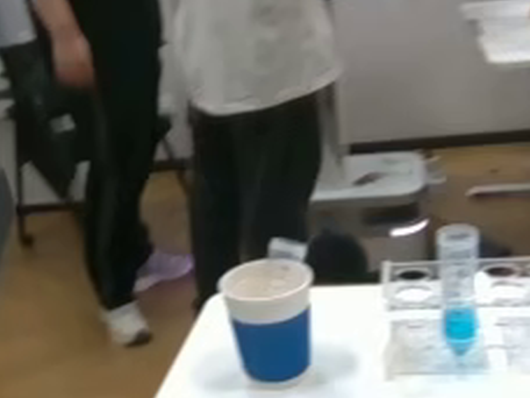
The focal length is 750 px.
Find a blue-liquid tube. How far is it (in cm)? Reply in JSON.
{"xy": [459, 238], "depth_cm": 59.4}
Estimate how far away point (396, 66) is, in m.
3.541
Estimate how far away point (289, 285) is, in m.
0.637
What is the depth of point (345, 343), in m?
0.693
